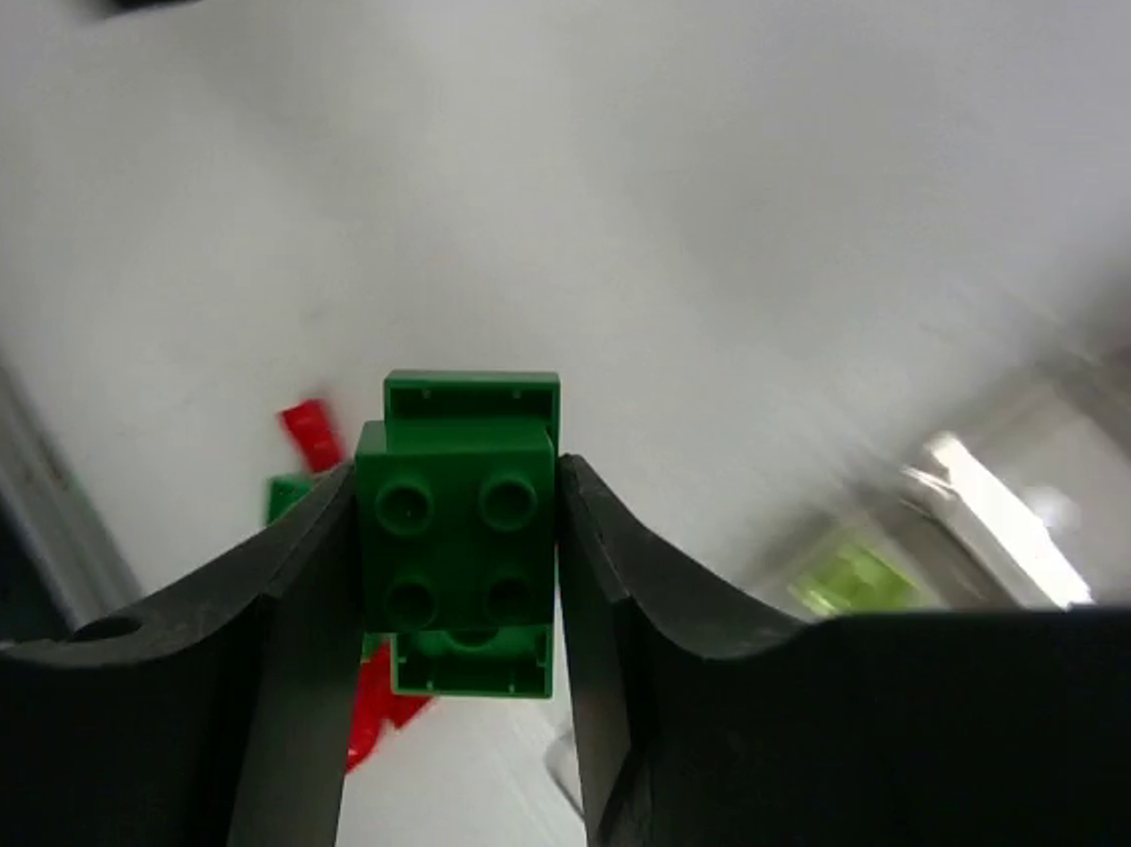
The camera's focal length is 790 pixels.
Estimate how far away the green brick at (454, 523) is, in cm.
13.2
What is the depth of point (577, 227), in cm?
34.4
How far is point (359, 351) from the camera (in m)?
0.370
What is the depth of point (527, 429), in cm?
13.6
